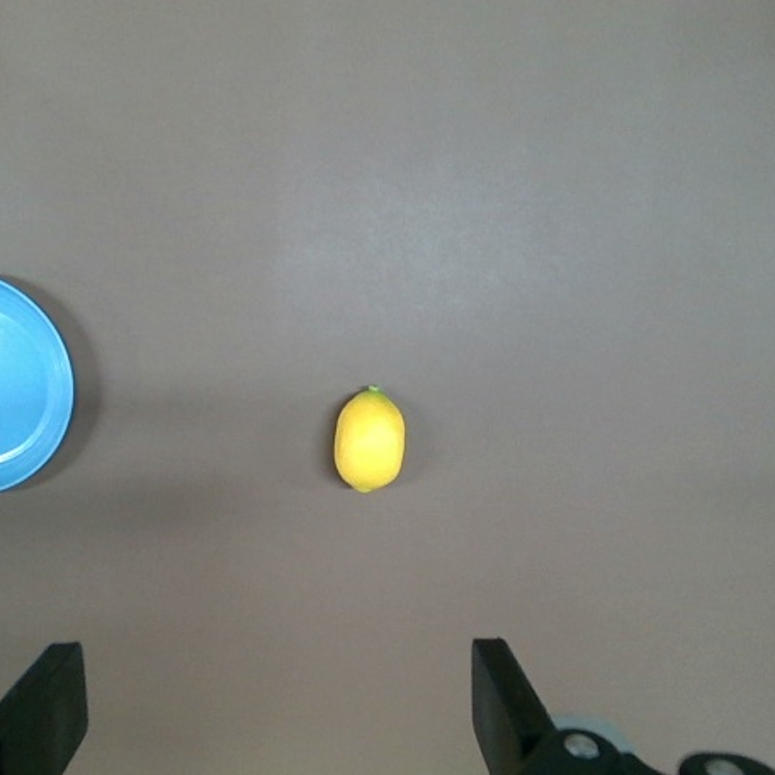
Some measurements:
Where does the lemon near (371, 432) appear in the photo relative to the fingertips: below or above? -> above
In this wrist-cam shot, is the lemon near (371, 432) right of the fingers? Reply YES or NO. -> YES
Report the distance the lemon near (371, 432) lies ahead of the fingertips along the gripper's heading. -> 39.7 cm
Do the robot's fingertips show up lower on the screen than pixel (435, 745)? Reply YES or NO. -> NO
